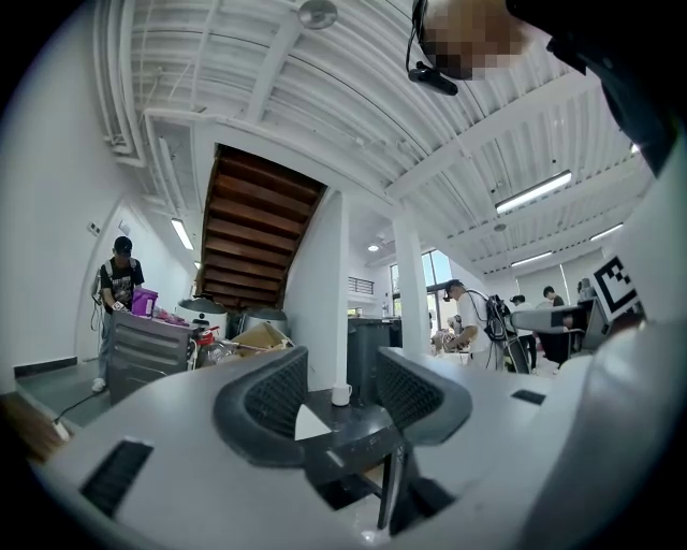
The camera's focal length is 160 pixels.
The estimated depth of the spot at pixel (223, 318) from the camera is 1.40 meters.
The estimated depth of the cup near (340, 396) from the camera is 0.65 meters.
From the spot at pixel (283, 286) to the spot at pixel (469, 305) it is 2.70 meters.
